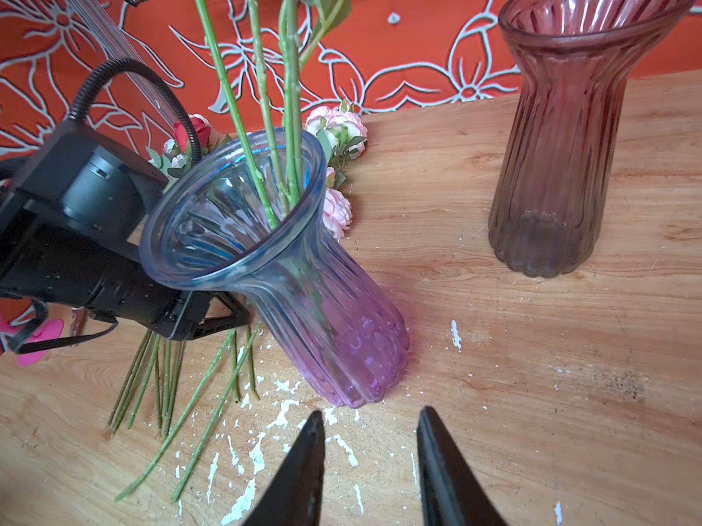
the rose stem at (209, 430) lateral side relative to the gripper:
left
in-plane offset from the gripper axis to the vase at (577, 42) (m):
0.105 to the right; 0.112 up
depth reading for the vase at (577, 42) (m):
0.154
